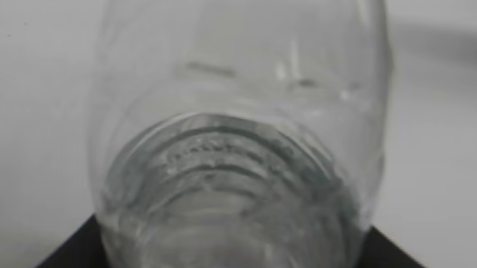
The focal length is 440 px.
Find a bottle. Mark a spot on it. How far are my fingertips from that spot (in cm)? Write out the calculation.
Where the fingertips would meet: pixel (225, 220), depth ≈ 12.0 cm
Bottle: pixel (239, 99), depth ≈ 26.7 cm
Ahead = object depth - fingertip depth = 26.7 - 12.0 = 14.7 cm
Right of the fingertips ≈ 1.1 cm
Down from the fingertips ≈ -3.3 cm
Total distance = √(ahead² + right² + down²) = √(14.7² + 1.1² + (-3.3)²) = 15.1 cm
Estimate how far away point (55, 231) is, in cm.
18.9
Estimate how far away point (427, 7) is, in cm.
41.7
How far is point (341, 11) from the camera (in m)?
0.380
